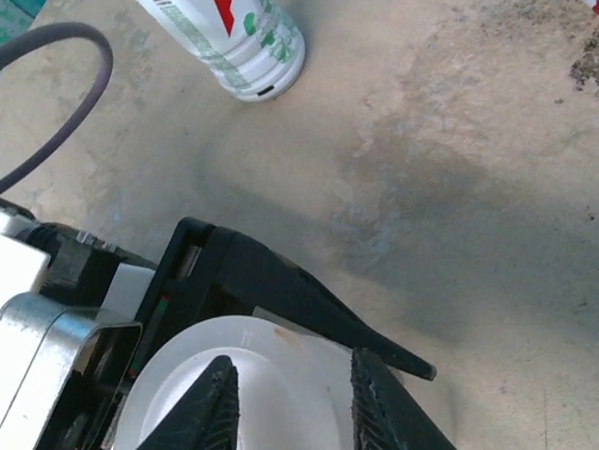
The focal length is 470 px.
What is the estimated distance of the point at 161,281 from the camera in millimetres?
162

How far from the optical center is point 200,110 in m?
0.36

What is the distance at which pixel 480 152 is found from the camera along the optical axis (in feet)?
0.83

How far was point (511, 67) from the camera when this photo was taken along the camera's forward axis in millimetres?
261

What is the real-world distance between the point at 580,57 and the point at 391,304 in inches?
6.44

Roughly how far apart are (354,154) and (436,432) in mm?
237

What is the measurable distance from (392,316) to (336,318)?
100mm

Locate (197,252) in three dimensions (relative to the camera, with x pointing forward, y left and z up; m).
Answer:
(0.170, 0.037, -0.010)

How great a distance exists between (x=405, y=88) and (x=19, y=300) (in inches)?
9.61

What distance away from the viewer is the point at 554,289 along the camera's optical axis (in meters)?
0.22

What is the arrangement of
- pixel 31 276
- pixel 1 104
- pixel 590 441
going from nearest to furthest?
pixel 31 276, pixel 590 441, pixel 1 104

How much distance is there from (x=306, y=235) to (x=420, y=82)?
0.381 feet

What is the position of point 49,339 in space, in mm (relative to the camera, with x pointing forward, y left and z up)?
(105, 57, -26)

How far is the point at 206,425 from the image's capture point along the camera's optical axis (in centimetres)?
6.8

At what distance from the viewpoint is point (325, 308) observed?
157 millimetres

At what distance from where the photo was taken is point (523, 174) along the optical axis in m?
0.24

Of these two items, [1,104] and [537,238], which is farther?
[1,104]

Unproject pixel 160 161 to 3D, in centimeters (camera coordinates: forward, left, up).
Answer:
(36.8, 11.1, 5.1)

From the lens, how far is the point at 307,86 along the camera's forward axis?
324mm

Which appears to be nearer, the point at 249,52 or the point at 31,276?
the point at 31,276

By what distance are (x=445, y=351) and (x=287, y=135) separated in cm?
17.1

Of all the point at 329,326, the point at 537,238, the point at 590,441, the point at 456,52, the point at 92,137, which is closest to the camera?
the point at 329,326

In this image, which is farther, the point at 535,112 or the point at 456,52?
the point at 456,52
